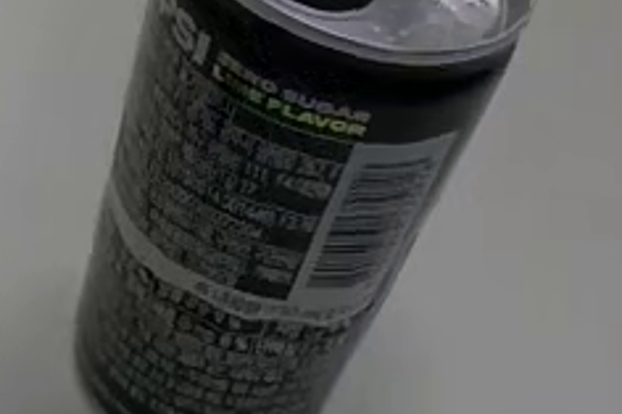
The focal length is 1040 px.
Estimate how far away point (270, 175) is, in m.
0.143
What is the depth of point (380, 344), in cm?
22.9
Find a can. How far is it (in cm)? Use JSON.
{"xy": [307, 56], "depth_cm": 13.1}
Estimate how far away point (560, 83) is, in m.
0.319
